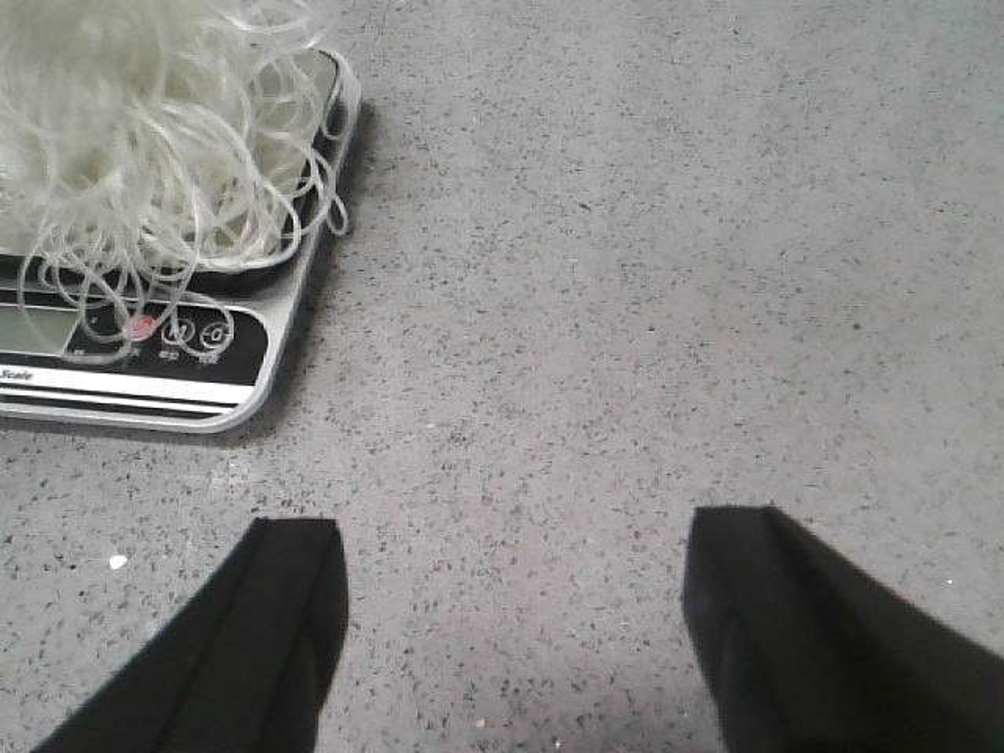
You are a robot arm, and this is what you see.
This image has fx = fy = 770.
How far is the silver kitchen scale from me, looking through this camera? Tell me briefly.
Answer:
Roughly 0.278 m from the viewpoint.
